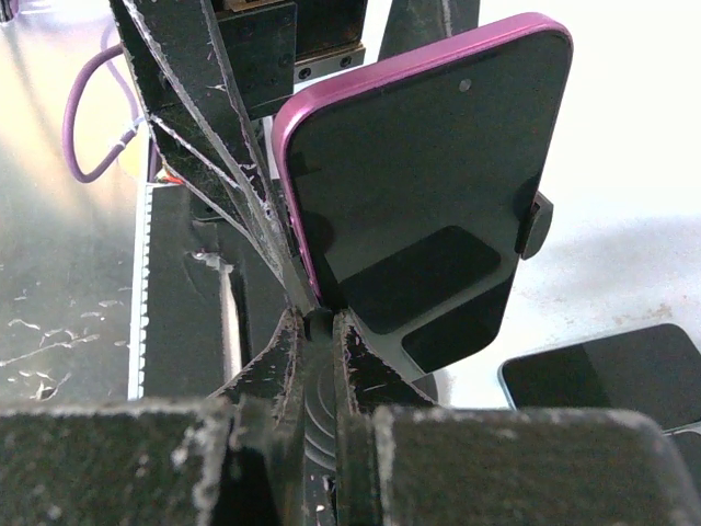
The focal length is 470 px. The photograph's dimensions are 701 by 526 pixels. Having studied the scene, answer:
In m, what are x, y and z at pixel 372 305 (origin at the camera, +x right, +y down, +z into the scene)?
(0.007, 0.013, 0.146)

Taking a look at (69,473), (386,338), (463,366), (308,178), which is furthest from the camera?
(463,366)

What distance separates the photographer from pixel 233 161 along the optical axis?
0.14 metres

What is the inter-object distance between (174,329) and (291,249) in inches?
9.32

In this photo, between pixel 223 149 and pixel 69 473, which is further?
pixel 223 149

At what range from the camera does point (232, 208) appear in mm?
165

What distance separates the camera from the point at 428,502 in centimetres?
3.1

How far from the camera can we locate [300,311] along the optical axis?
0.458 feet

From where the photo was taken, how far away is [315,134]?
3.74 inches

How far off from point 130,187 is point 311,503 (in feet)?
1.31

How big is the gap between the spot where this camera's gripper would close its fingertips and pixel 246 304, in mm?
226

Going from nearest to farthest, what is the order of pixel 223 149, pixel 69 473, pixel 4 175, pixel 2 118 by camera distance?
pixel 69 473 < pixel 223 149 < pixel 4 175 < pixel 2 118

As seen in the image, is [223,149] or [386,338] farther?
[386,338]

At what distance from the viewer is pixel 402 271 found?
13.9cm

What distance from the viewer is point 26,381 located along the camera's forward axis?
1.045 feet

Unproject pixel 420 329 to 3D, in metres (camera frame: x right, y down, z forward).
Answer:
(0.024, 0.023, 0.165)

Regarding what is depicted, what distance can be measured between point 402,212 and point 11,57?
596 mm

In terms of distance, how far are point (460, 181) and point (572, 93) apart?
0.47 m

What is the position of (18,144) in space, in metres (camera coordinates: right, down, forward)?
(-0.325, -0.117, 0.439)

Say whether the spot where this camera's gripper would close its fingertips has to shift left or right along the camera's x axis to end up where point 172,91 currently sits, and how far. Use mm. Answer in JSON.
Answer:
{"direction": "left", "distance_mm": 52}

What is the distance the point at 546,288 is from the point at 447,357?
0.763ft

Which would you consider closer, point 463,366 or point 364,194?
point 364,194

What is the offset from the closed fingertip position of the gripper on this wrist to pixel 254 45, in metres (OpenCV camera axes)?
(-0.025, -0.096, 0.018)

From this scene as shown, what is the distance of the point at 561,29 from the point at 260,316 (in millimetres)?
296

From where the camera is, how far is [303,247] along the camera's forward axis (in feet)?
0.39

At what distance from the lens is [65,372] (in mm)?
324

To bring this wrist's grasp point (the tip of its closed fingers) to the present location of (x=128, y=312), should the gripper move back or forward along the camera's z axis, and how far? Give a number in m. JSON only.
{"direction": "forward", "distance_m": 0.202}
